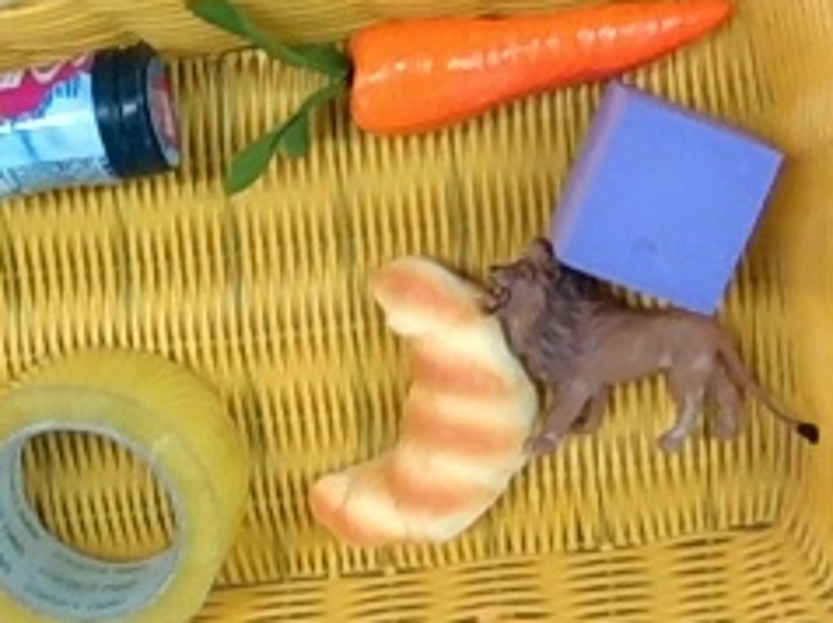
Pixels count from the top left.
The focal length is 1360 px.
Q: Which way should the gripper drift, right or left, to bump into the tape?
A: Left.
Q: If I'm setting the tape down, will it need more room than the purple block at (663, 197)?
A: Yes.
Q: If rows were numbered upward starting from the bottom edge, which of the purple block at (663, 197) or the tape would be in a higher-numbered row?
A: The purple block.
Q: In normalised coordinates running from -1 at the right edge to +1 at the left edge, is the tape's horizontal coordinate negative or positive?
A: Positive.
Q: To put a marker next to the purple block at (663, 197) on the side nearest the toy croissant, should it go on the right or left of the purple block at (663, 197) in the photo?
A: Left.
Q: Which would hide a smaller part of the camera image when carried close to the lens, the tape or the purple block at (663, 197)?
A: The purple block.
